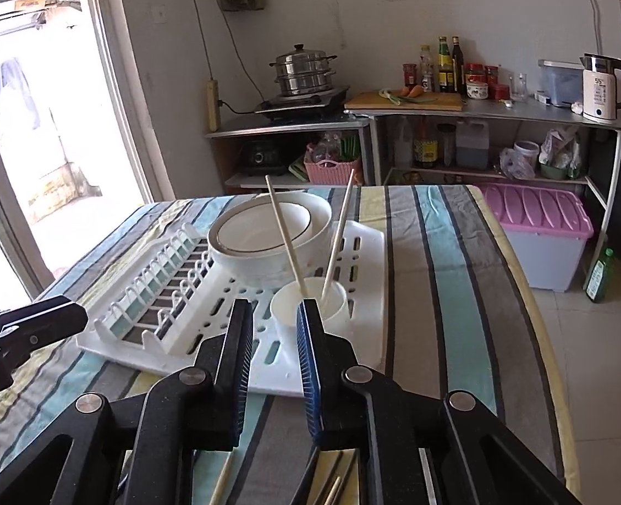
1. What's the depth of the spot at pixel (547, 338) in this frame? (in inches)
11.1
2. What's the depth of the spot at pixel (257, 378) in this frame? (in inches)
11.8
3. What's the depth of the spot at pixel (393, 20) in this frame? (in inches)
49.8
